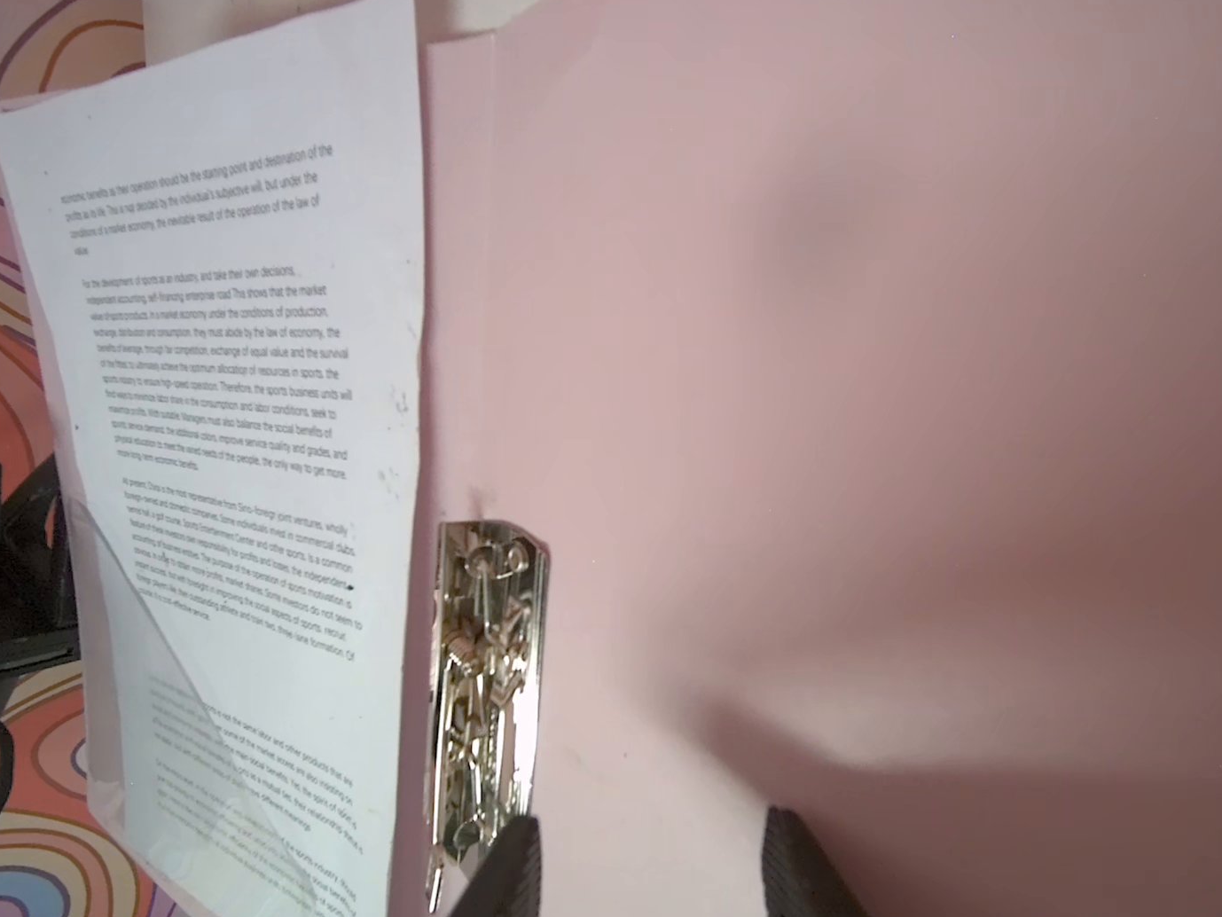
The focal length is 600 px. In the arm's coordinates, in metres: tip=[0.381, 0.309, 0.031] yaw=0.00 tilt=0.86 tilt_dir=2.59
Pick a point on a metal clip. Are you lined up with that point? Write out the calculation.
Metal clip: at (490, 576)
Where the gripper would land if it went straight down: (708, 803)
Error right in the picture ≈ -0.060 m
Error up in the picture ≈ 0.032 m
Picture right, in the arm's axes = (cos(yaw), sin(yaw)) = (cos(0.00), sin(0.00)) = (1.000, 0.000)
Picture up, in the arm's axes = (-sin(yaw), cos(yaw)) = (0.000, 1.000)
Move = error right × picture right + error up × picture up = -0.060 × (1.000, 0.000) + 0.032 × (0.000, 1.000) = (-0.060, 0.032) m
Target = tip + move = (0.381, 0.309) + (-0.060, 0.032) = (0.321, 0.341) m
Distance to move = √((-0.060)² + 0.032²) = 0.068 m
Lined up (within 0.02 m)? 0.068 ≥ 0.02, so no
